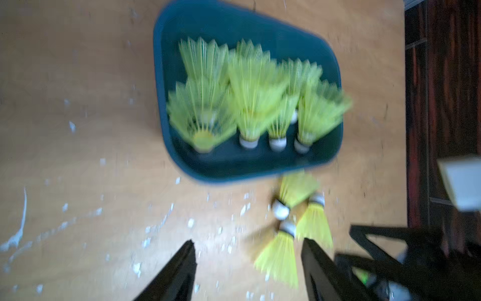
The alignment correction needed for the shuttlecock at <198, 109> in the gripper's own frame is 48mm left and 46mm up.
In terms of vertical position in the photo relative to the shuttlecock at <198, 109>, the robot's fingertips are further down.
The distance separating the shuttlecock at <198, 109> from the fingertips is 129mm.
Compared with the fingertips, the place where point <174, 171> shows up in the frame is higher.
